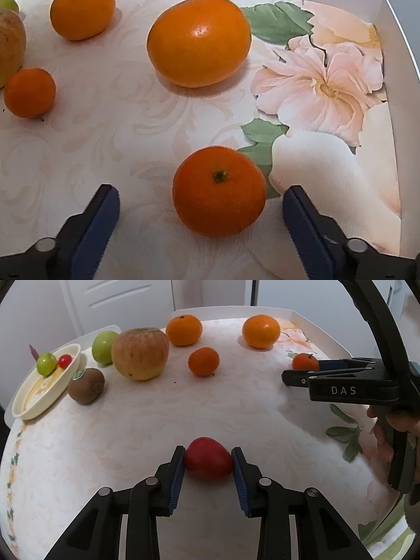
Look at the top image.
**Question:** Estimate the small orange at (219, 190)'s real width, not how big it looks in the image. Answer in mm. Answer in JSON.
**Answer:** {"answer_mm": 36}

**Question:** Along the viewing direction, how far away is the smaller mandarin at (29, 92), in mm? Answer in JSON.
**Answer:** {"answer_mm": 140}

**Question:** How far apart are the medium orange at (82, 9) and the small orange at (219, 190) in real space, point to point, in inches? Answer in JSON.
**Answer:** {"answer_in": 6.7}

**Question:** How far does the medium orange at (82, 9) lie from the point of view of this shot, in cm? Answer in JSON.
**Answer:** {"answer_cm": 18.1}

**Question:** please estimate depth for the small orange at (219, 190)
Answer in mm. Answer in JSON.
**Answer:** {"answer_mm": 95}

